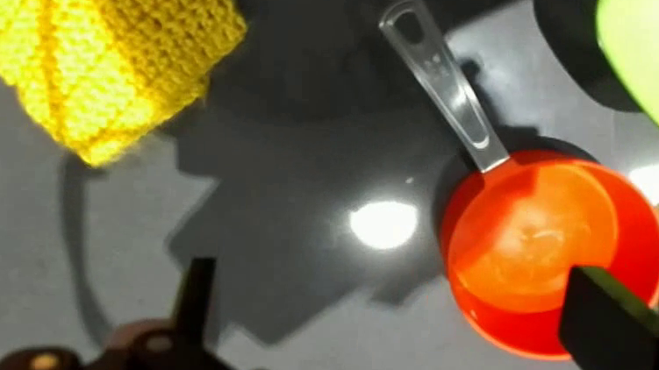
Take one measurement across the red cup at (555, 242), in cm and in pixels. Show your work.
Physical size: about 9.2 cm
Opposite edges: (458, 305), (638, 190)
Size in the image = sqrt((638 - 458)^2 + (305 - 190)^2) = 214 px
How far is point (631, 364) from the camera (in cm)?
13.2
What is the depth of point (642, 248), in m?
0.282
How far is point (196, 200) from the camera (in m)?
0.339
